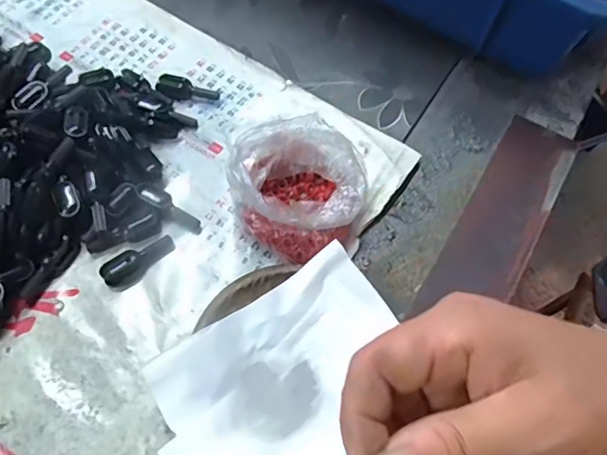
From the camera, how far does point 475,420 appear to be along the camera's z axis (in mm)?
178

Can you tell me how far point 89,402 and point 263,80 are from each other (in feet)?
0.77

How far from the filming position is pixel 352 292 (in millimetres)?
280

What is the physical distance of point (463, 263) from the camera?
0.31 m

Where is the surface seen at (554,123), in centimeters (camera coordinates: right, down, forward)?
(17.8, -7.4, 36.5)

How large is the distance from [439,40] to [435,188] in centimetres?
13.2

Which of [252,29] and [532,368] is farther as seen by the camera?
[252,29]

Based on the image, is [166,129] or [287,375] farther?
[166,129]

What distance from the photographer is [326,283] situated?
0.28 m

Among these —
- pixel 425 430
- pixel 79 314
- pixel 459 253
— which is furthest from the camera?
pixel 459 253

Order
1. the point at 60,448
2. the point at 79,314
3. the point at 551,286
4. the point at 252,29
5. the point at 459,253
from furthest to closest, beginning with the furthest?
the point at 551,286 > the point at 252,29 > the point at 459,253 > the point at 79,314 > the point at 60,448

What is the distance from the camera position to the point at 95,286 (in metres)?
0.29

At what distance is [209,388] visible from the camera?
256 millimetres

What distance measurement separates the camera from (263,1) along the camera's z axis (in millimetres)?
404

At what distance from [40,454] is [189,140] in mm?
199

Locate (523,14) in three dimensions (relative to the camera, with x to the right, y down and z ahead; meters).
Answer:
(0.142, -0.138, 0.331)

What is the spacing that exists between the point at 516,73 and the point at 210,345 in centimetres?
29.8

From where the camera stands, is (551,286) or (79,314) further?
(551,286)

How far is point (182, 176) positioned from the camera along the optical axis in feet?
1.07

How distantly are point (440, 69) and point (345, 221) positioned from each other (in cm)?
16.8

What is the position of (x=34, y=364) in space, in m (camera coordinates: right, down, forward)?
(-0.144, 0.073, 0.273)

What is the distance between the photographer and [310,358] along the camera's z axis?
272 mm

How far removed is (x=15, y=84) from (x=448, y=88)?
0.959 ft
